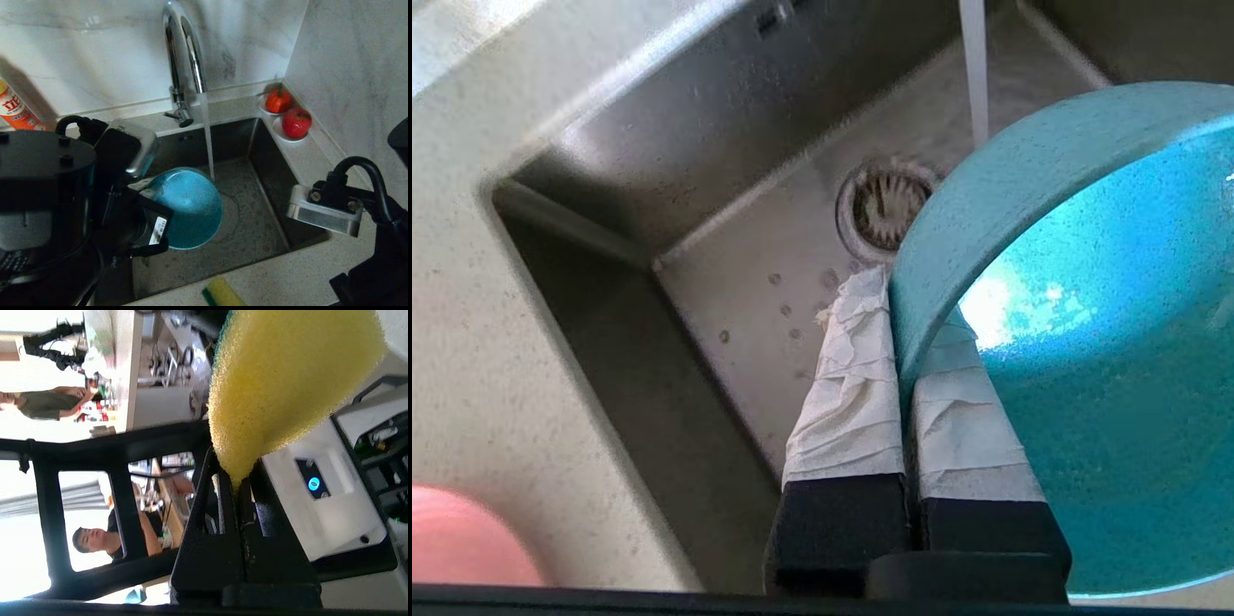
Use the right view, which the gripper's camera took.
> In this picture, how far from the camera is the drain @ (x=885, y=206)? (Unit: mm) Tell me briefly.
Its depth is about 536mm.
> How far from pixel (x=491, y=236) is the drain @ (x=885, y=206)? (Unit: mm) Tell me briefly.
It comes to 326mm.
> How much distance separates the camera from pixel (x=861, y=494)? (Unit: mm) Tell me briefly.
Pixel (x=861, y=494) sits about 76mm away.
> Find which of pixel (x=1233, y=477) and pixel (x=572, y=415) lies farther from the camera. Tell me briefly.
Pixel (x=572, y=415) is more distant.
